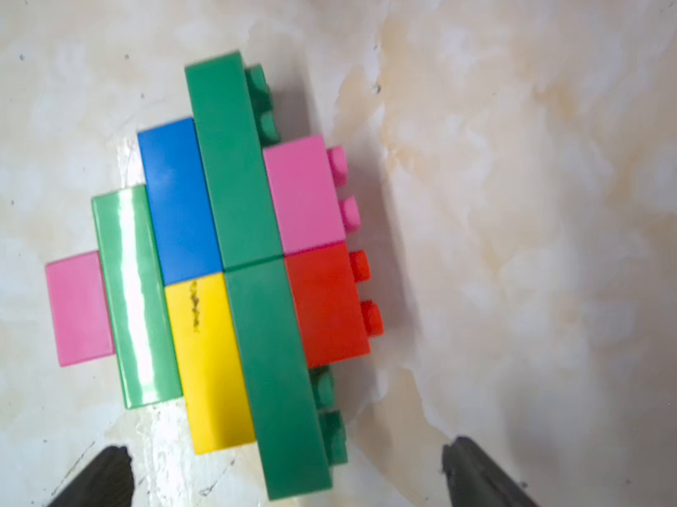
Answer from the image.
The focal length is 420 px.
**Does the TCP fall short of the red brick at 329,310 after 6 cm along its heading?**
No.

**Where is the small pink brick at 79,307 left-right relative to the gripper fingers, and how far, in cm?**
left: 6.9

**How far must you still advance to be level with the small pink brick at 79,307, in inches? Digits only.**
1.8

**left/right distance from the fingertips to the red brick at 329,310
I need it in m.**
right: 0.011

